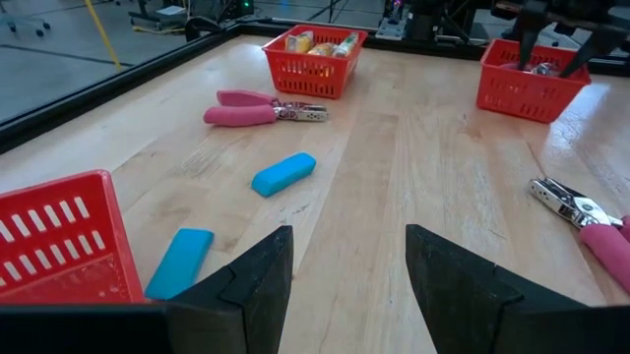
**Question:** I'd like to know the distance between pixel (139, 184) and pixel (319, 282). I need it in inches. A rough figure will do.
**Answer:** 7 inches

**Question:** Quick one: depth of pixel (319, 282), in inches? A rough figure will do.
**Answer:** 8 inches

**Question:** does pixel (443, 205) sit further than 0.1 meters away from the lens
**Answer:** yes

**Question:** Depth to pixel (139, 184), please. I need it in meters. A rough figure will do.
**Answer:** 0.26 meters

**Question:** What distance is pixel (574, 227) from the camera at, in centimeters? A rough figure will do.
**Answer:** 24 centimeters

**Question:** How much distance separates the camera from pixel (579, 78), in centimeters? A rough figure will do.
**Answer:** 35 centimeters

